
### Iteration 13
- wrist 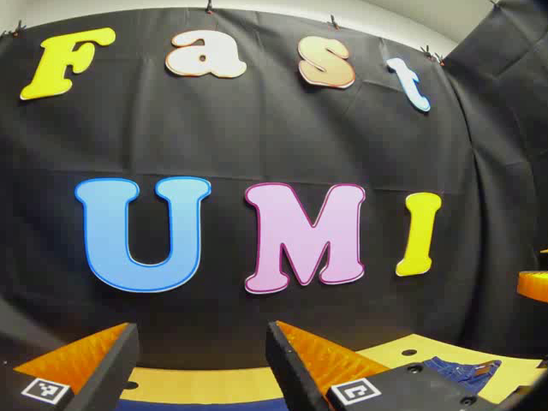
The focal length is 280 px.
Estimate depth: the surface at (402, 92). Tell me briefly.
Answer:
Depth: 36.0 inches.

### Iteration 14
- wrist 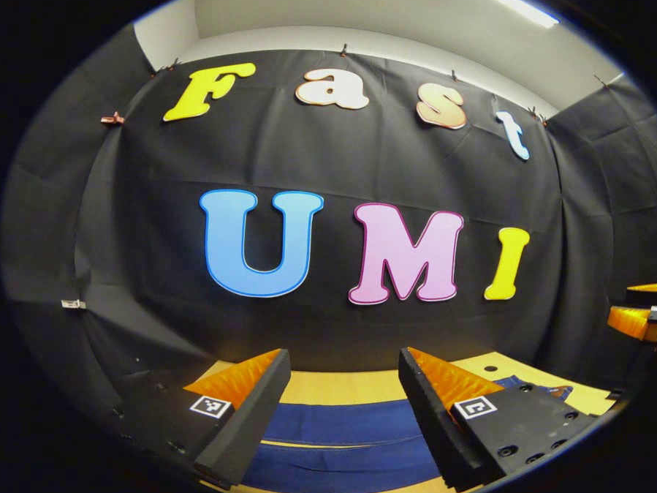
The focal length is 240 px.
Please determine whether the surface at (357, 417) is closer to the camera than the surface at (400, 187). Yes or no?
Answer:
yes
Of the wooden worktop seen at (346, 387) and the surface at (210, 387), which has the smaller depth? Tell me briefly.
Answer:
Pretty sure it's the surface at (210, 387).

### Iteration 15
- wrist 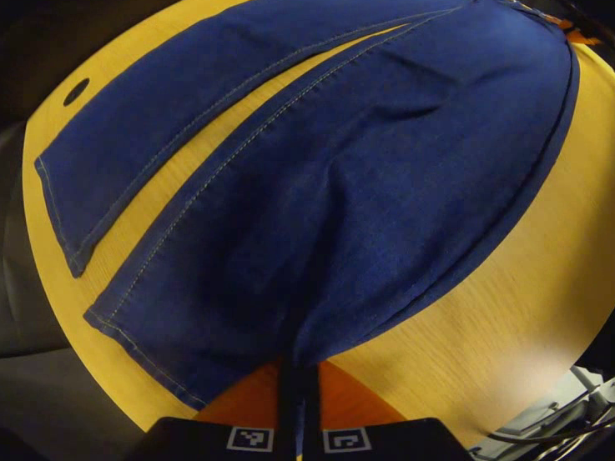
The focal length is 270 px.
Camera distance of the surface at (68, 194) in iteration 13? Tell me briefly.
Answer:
Its depth is about 21.9 inches.
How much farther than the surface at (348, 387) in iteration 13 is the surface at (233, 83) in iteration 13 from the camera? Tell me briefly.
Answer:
By about 24.6 inches.
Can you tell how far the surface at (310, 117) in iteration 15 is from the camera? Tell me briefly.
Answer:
About 6.8 inches from the camera.
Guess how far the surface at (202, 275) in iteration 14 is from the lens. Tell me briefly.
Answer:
The camera is 24.7 inches from the surface at (202, 275) in iteration 14.
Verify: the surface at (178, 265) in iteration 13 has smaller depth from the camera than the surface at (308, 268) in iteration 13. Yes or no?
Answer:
yes
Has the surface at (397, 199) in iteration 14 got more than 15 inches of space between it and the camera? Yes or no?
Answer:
yes
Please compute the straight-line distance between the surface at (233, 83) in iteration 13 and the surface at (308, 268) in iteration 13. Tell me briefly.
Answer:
roughly 23.8 inches
